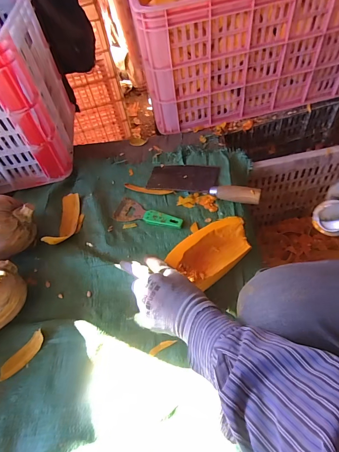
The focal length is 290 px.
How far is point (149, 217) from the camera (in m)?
0.58
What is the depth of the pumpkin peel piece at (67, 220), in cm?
59.5
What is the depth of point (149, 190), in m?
0.63
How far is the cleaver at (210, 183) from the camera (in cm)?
61.4
